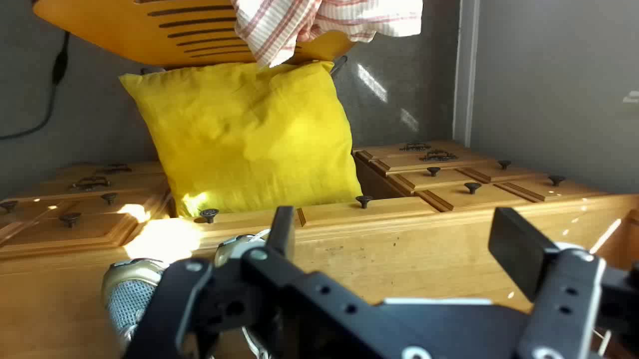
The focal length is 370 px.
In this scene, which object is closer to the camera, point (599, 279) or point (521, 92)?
point (599, 279)

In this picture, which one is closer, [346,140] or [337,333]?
[337,333]

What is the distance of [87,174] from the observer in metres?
1.004

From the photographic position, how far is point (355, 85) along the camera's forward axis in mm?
1264

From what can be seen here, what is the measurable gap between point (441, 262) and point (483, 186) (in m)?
0.232

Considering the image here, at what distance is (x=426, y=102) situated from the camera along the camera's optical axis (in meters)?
1.322

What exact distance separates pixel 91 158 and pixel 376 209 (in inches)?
38.59

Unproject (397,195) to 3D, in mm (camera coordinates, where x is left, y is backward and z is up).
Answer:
(-170, -830, -32)

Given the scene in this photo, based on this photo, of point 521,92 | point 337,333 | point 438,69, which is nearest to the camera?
point 337,333

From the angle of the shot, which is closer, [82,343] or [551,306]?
[551,306]

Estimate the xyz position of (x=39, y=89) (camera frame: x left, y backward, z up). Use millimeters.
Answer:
(841, -1091, 273)

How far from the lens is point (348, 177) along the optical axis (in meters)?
0.800

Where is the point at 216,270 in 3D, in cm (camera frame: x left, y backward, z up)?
(3.3, -11.4, -2.8)

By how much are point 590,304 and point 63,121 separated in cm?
136.0

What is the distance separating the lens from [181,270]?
0.104m

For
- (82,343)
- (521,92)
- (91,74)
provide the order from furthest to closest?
(91,74) → (521,92) → (82,343)

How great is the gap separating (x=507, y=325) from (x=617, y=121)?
0.876m

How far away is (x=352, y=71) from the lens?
49.12 inches

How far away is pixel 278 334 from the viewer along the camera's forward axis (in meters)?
0.101

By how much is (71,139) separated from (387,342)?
1337 mm

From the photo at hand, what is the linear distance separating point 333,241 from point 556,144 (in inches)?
26.87

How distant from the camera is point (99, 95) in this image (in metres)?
1.120

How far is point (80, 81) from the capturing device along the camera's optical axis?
1102 millimetres
